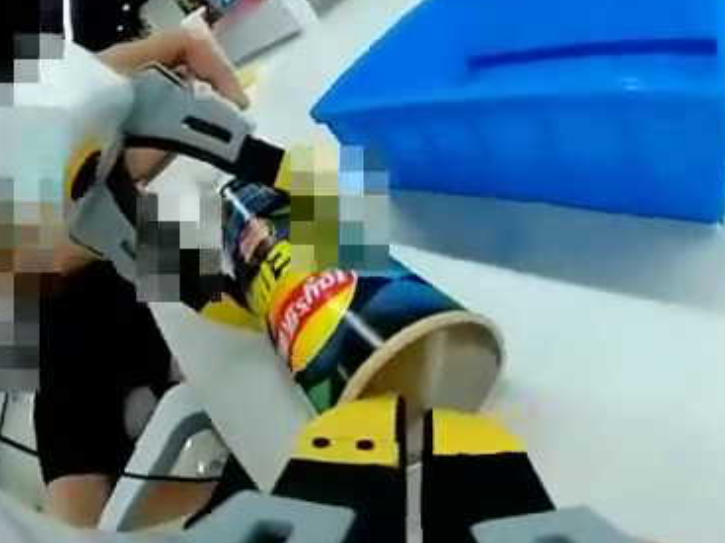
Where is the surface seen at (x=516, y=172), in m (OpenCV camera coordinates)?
(0.070, -0.044, 0.177)

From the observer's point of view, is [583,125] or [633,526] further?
[583,125]

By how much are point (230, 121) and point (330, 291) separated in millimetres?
109

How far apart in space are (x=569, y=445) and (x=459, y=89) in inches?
5.54

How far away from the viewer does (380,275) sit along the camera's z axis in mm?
142

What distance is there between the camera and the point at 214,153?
19.4 cm

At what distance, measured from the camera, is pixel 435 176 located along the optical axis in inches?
8.81

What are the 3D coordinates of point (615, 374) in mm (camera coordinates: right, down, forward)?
(88, 41, 126)

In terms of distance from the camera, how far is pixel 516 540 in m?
0.052

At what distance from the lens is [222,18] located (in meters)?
1.001

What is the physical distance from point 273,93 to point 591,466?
0.703 metres

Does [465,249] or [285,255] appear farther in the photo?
[465,249]

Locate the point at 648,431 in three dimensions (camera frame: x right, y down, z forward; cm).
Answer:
(9.1, 5.8, 10.7)

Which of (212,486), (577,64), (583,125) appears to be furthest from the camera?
(212,486)

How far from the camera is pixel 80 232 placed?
181 mm

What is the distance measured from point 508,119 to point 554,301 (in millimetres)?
77

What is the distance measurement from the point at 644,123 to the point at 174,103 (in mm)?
202

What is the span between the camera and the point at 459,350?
0.142 m

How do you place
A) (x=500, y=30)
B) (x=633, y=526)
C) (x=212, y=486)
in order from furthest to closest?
(x=212, y=486) > (x=500, y=30) > (x=633, y=526)

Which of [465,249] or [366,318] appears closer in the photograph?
[366,318]

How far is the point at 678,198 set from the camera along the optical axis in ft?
0.408

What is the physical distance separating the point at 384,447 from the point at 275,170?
15.9cm

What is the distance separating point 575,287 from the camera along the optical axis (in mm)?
156
